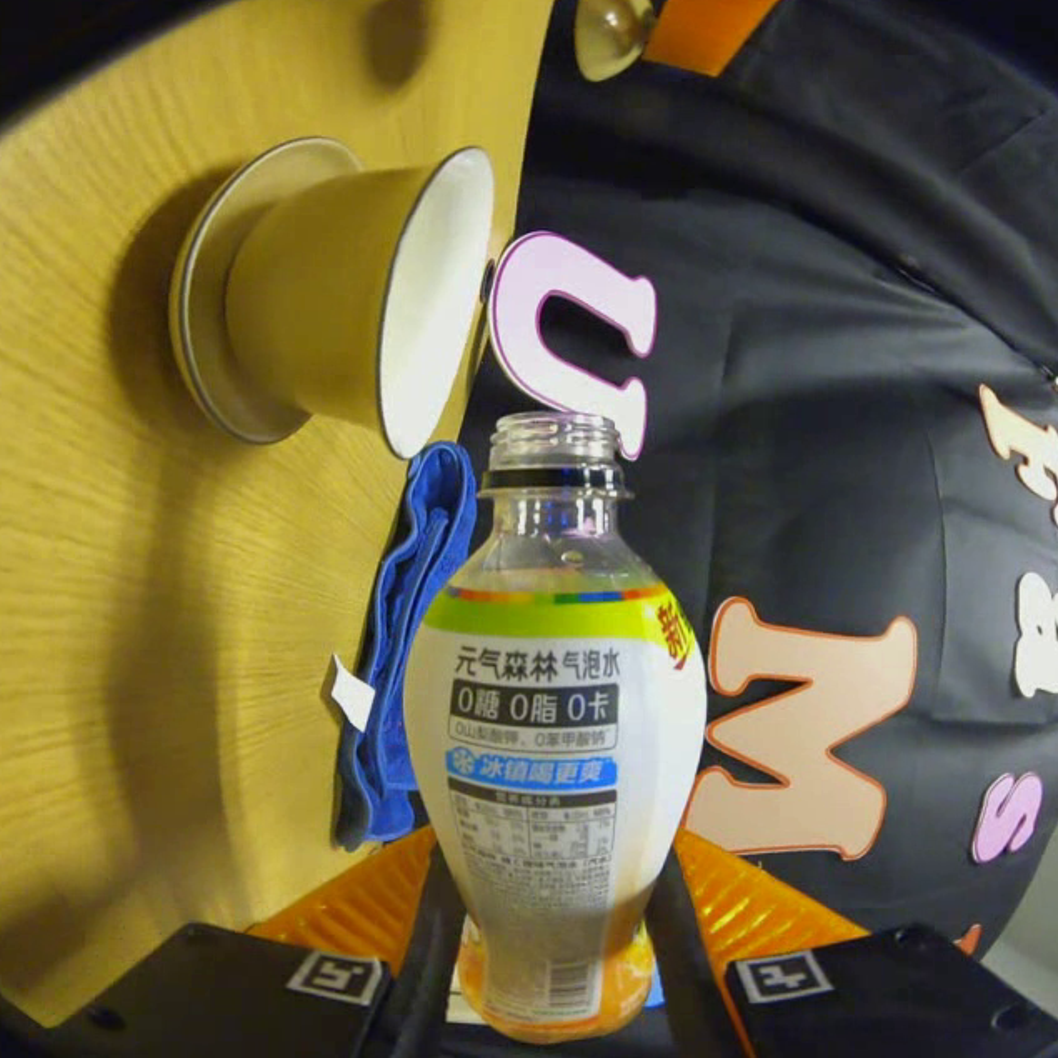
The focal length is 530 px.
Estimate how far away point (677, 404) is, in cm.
69.5
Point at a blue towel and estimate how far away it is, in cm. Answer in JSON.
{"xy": [432, 560], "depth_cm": 37.3}
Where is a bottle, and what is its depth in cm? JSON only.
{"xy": [557, 697], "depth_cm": 8.1}
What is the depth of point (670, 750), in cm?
8.8
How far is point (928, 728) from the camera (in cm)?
65.5
